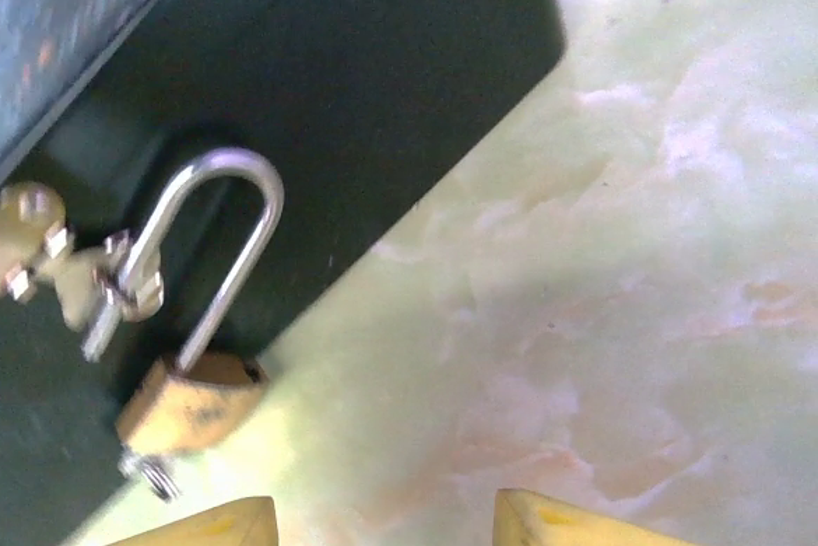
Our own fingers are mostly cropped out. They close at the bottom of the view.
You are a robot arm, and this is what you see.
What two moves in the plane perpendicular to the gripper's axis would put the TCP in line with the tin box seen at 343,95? 0.8 centimeters left, 6.4 centimeters up
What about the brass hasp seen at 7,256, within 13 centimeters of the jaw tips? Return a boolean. true
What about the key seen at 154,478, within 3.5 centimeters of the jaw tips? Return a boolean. false
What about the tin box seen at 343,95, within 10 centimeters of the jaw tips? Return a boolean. true
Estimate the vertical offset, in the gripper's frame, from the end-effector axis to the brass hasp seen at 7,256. 4.1 centimeters up
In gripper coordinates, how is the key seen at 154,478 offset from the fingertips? 6.4 centimeters left, 3.5 centimeters down, 4.9 centimeters forward
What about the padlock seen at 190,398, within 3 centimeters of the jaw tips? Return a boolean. false
